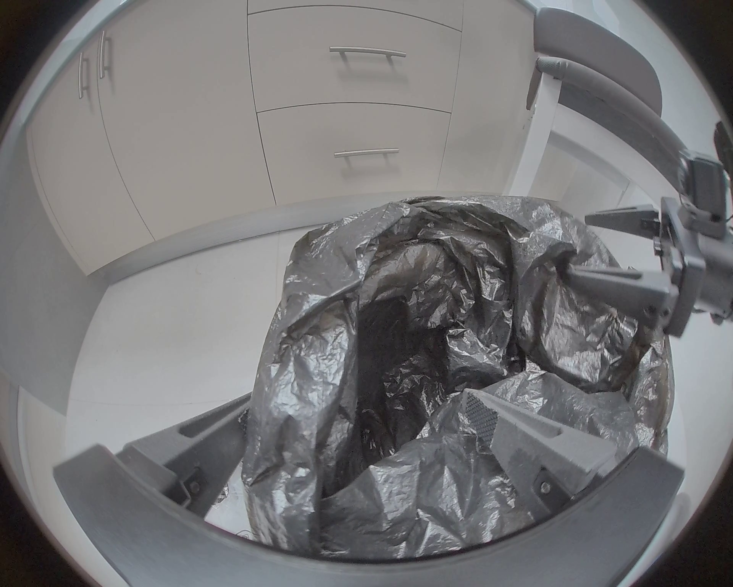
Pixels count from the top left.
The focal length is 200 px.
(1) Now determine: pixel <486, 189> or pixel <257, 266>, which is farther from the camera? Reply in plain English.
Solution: Of the pair pixel <486, 189> and pixel <257, 266>, the one farther out is pixel <486, 189>.
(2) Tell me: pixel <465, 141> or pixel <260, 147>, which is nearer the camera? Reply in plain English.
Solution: Pixel <465, 141> and pixel <260, 147> differ in depth, and the closer of them is pixel <260, 147>.
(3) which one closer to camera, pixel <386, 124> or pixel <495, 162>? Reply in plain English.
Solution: Comparing pixel <386, 124> and pixel <495, 162>, the smaller distance from the camera belongs to pixel <386, 124>.
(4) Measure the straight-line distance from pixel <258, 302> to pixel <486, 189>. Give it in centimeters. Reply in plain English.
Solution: Between pixel <258, 302> and pixel <486, 189>, the distance is 77.0 cm.
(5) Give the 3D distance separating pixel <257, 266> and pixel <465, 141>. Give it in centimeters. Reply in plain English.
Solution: Pixel <465, 141> lies at a distance from pixel <257, 266> of about 65.8 cm.
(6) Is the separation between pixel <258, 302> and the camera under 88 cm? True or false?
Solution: true
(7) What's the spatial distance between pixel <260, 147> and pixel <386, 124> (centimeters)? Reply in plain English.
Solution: The 3D distance between pixel <260, 147> and pixel <386, 124> comes to 28.7 cm.
